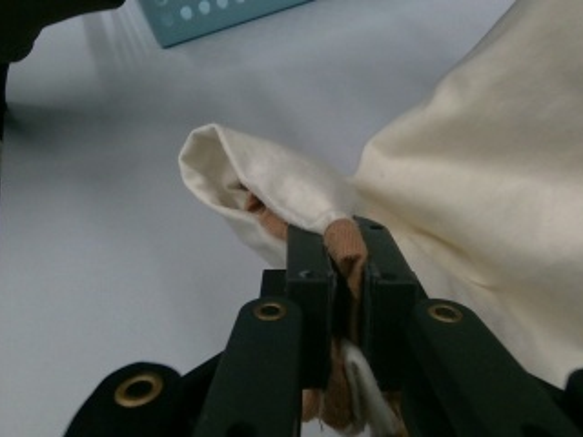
Point (84,44) lies at roughly 35.1 cm from the camera.
The distance from the camera to point (110,162) comes out to 24.3 cm.
The range from the camera to point (53,406) is 15.3 cm.
Measured in 3D, the distance from point (410,290) to point (272,228) is 4.4 cm.
Depth-wise, of point (272,228) and point (410,290), the nearer is point (410,290).
Point (55,75) sits 32.2 cm from the camera.
